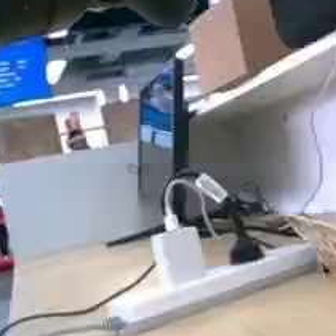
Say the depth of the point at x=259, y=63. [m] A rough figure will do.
0.9 m

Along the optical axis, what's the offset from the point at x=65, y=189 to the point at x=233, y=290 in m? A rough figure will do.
-1.0 m

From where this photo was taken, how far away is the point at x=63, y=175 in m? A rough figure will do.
1.7 m

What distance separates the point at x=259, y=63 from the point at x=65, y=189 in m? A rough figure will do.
0.8 m

